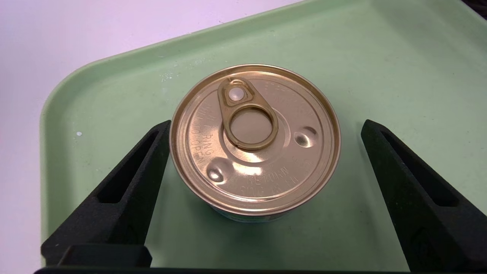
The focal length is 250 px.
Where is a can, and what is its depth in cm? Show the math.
Location: (254, 141)
Edges: (199, 196), (311, 83)
Size in the image = √((311 − 199)² + (196 − 83)²) = 159 px
True size ≈ 6.6 cm
Depth = focal length × true size ÷ size in the image = 250 × 6.6 ÷ 159 = 10.4 cm
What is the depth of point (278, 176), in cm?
9.1
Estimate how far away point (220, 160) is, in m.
0.094
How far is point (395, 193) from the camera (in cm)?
8.8
